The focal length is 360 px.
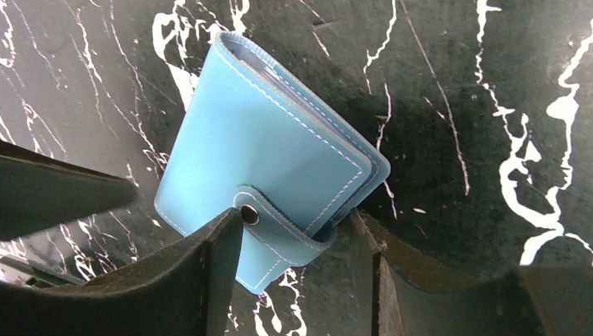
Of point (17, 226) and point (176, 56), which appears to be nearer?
point (176, 56)

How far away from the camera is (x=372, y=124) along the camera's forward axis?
127 mm

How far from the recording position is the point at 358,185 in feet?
0.403

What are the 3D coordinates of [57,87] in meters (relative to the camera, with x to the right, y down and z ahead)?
(-0.138, -0.046, 0.212)

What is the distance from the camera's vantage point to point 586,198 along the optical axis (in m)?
0.104

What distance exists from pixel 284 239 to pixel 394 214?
4.6 centimetres

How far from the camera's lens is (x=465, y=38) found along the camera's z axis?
0.101 m

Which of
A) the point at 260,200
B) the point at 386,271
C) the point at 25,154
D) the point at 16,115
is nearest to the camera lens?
the point at 386,271

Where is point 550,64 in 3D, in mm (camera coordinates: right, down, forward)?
(69, -28, 94)

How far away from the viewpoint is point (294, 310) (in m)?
0.205

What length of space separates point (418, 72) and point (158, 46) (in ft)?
0.370

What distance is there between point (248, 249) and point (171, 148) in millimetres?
69

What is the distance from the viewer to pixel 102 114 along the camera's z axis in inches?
8.03

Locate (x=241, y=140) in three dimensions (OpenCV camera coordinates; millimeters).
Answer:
(-21, -10, 135)

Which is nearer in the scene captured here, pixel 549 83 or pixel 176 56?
pixel 549 83

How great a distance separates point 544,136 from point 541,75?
18 mm

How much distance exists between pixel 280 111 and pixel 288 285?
0.370 ft

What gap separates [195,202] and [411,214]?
0.097m

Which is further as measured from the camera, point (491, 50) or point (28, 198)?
point (28, 198)

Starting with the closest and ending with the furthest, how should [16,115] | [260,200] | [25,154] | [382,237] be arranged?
[382,237], [260,200], [25,154], [16,115]

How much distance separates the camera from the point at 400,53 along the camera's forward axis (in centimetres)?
11.2

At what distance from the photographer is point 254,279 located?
17.3cm

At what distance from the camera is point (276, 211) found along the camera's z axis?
0.142 metres
